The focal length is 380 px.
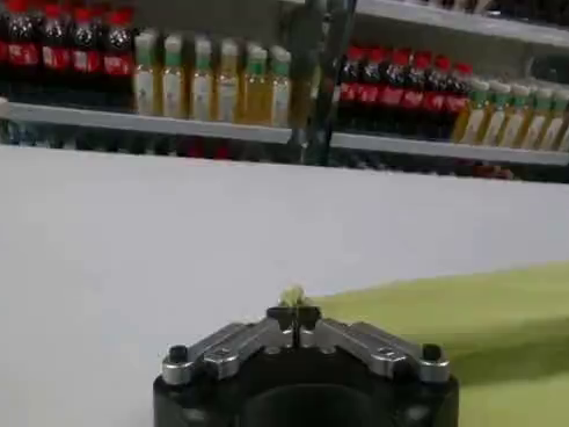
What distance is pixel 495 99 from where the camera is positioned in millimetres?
1220

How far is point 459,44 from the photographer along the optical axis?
143.3 cm

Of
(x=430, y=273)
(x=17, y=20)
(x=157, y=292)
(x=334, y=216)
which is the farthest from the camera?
(x=17, y=20)

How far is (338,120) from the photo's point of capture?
1.14 meters

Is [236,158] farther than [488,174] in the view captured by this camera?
No

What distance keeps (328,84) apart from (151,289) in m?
0.82

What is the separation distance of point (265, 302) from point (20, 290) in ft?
0.58

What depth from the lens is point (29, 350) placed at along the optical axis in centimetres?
22.0

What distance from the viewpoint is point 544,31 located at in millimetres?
1151

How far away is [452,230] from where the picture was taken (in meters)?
0.48

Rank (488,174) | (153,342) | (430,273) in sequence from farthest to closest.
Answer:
(488,174) → (430,273) → (153,342)

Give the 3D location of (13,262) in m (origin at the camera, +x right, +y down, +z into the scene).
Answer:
(-0.213, 0.039, 0.290)

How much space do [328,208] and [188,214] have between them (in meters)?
0.17

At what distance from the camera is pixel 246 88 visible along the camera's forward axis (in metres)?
1.05

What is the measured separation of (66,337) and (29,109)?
90.9 centimetres

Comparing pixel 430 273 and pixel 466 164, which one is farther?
pixel 466 164

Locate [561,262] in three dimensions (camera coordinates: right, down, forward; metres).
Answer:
(0.289, 0.051, 0.406)

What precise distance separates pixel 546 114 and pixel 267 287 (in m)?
1.34

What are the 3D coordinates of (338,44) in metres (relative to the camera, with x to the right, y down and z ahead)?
(0.132, -0.411, 0.941)

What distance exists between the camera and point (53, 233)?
1.098 feet

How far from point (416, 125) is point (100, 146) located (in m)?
0.98

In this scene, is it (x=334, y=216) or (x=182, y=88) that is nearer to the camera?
(x=334, y=216)

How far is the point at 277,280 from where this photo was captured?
1.066 ft
